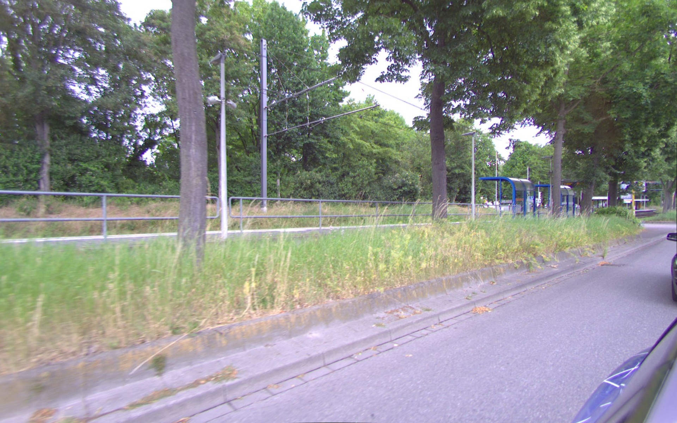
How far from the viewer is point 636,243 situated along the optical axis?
45.9ft

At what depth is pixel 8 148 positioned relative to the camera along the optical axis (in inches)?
589

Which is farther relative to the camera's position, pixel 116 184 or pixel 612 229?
pixel 116 184

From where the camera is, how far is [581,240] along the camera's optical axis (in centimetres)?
1060

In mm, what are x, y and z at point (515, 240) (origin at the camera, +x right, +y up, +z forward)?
(4117, -727, 7929)

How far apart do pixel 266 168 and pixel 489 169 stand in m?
35.2

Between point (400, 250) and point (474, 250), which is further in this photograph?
point (474, 250)

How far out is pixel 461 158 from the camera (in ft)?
123

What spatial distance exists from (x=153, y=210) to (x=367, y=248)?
50.4 ft

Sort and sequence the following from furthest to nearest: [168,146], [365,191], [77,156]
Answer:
[365,191] → [168,146] → [77,156]

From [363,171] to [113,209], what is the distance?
59.0ft

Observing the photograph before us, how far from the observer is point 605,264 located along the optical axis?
954 cm

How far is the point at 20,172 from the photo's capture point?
15.1m

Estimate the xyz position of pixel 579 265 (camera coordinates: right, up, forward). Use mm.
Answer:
(6164, -1417, 8797)

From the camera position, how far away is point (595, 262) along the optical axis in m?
9.74

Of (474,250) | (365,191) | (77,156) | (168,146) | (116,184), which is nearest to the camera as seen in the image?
(474,250)

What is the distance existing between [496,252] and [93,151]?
18.2 m

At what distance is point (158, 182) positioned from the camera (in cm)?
2382

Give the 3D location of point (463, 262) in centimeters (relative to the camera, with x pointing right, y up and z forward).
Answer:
(236, -97, 637)

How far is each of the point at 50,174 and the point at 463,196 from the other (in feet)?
121

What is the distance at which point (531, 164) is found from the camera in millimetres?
57507

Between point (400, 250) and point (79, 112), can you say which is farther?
point (79, 112)

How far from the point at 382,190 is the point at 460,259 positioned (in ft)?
82.5
